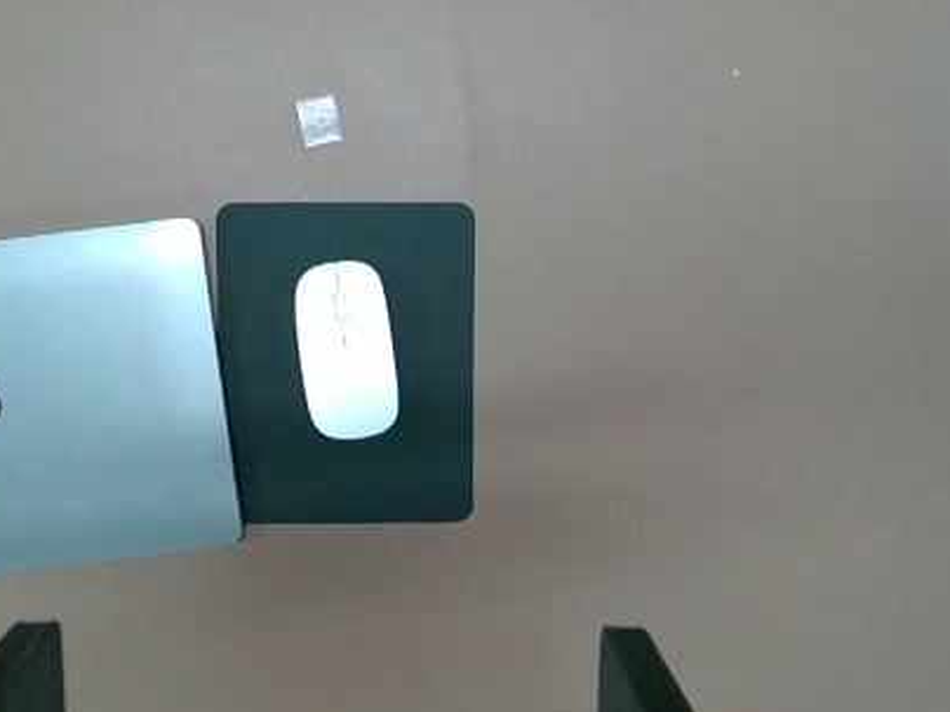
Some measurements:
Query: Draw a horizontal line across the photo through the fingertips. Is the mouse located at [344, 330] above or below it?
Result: Above.
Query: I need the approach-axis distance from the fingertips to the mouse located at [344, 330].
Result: 0.396 meters.
